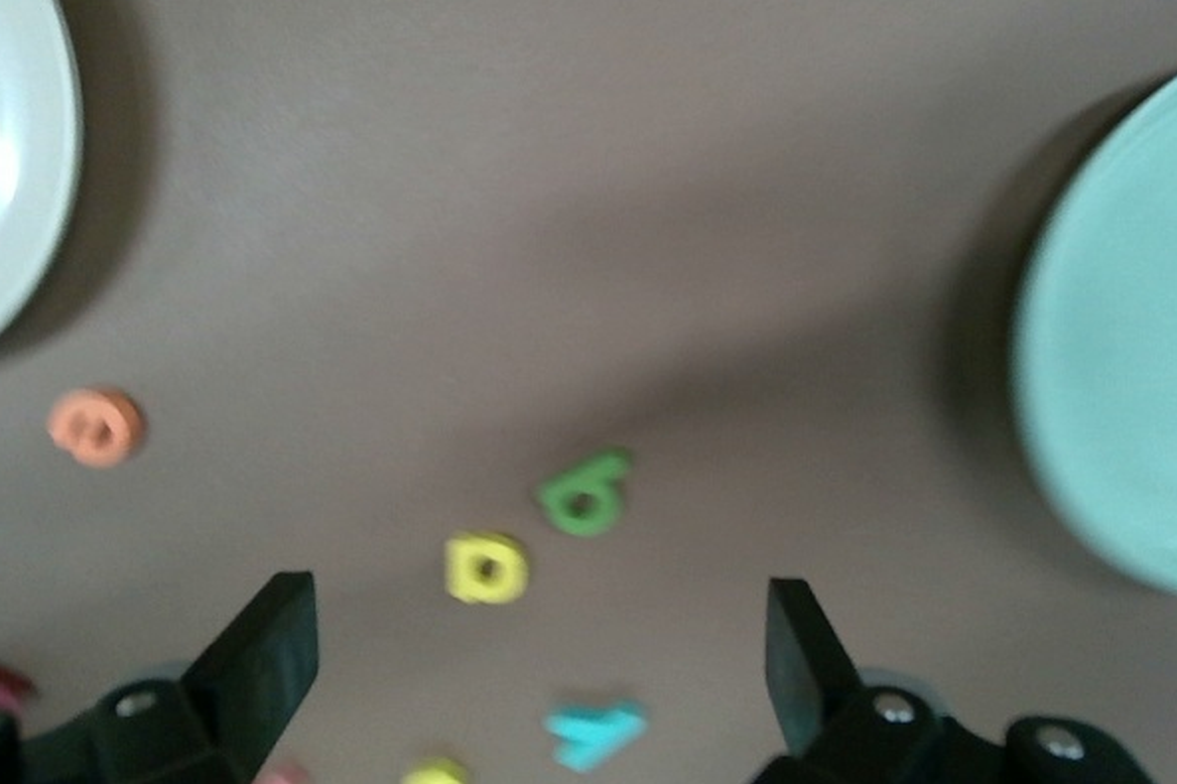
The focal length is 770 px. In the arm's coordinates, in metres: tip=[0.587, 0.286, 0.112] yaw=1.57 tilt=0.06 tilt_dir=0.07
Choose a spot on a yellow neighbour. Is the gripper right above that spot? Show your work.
Yellow neighbour: pixel (485, 568)
Where the gripper would land: (564, 425)
Offset right in the picture: about -0.031 m
Offset up in the picture: about -0.056 m
Picture right, in the arm's axes = (cos(yaw), sin(yaw)) = (cos(1.57), sin(1.57)) = (0.001, 1.000)
Picture up, in the arm's axes = (-sin(yaw), cos(yaw)) = (-1.000, 0.001)
Move = offset right * picture right + offset up * picture up = -0.031 * (0.001, 1.000) + (-0.056) * (-1.000, 0.001) = (0.056, -0.031) m
Goal = tip + move = (0.587, 0.286) + (0.056, -0.031) = (0.643, 0.255) m
Length of the move = sqrt(0.056^2 + (-0.031)^2) = 0.064 m
Lined up (within 0.02 m)? 0.064 >= 0.02, so no
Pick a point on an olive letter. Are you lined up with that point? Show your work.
Olive letter: pixel (588, 493)
Where the gripper would land: (564, 425)
Offset right in the picture: about 0.008 m
Offset up in the picture: about -0.025 m
Picture right, in the arm's axes = (cos(yaw), sin(yaw)) = (cos(1.57), sin(1.57)) = (0.001, 1.000)
Picture up, in the arm's axes = (-sin(yaw), cos(yaw)) = (-1.000, 0.001)
Move = offset right * picture right + offset up * picture up = 0.008 * (0.001, 1.000) + (-0.025) * (-1.000, 0.001) = (0.025, 0.008) m
Goal = tip + move = (0.587, 0.286) + (0.025, 0.008) = (0.612, 0.294) m
Length of the move = sqrt(0.025^2 + 0.008^2) = 0.026 m
Lined up (within 0.02 m)? 0.026 >= 0.02, so no
